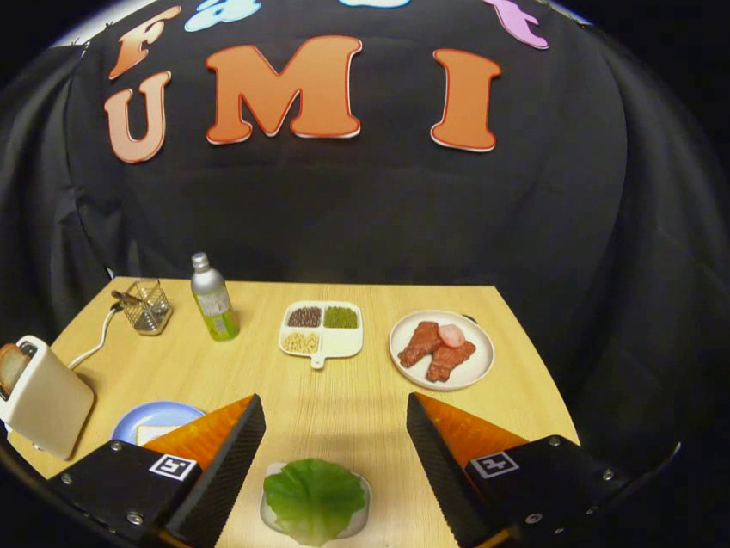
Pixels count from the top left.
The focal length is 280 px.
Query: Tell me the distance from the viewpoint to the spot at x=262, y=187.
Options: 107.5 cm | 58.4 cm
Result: 58.4 cm
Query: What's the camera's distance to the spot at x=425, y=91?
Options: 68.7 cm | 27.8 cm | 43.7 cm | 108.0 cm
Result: 43.7 cm
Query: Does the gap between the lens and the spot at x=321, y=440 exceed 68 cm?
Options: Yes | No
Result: No
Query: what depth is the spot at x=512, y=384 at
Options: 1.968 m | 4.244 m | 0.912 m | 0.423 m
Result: 0.423 m
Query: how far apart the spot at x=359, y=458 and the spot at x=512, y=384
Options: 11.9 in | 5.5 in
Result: 11.9 in
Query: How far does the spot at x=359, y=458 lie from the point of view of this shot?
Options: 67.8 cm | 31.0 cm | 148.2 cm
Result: 31.0 cm
